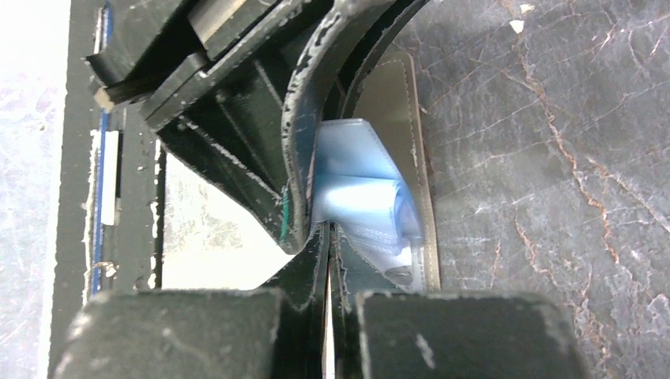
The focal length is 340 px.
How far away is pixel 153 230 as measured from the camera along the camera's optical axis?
22.7 cm

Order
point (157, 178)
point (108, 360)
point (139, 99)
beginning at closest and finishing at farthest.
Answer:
point (108, 360), point (139, 99), point (157, 178)

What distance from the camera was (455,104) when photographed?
148mm

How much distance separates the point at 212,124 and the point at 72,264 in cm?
22.5

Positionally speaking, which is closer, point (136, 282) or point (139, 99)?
point (139, 99)

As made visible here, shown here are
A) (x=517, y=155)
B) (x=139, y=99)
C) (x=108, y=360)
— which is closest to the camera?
(x=108, y=360)

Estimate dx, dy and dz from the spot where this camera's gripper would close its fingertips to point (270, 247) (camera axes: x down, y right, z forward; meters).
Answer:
(0.014, -0.032, 0.035)

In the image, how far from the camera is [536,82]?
0.444ft

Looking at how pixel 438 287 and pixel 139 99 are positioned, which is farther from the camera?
pixel 438 287

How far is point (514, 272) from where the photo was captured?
5.27 inches

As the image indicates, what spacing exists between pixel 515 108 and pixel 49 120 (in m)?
0.35

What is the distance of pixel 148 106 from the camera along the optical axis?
118mm

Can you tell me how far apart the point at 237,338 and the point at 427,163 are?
0.438 feet

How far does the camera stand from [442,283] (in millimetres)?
145

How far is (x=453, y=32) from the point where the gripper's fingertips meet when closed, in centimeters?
10.3

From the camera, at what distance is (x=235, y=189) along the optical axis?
14.5 centimetres

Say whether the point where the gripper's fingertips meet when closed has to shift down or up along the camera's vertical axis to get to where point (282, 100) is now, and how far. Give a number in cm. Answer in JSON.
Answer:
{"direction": "up", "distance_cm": 4.3}

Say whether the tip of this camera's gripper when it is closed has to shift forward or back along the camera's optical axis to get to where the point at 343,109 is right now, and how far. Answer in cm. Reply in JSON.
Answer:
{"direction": "back", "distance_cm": 2.4}

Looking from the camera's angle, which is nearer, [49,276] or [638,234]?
[638,234]

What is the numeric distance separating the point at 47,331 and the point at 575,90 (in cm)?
37.8

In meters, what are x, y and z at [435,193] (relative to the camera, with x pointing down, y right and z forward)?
(0.001, 0.045, 0.149)

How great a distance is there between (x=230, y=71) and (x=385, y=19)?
0.157ft

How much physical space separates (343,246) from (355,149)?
0.04 m

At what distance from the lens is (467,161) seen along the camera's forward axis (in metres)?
0.14

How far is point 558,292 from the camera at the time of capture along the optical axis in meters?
0.13

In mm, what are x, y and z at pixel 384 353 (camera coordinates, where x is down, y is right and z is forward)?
(14, 4, 30)

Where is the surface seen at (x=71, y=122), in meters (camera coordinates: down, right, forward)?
(-0.055, -0.211, 0.273)
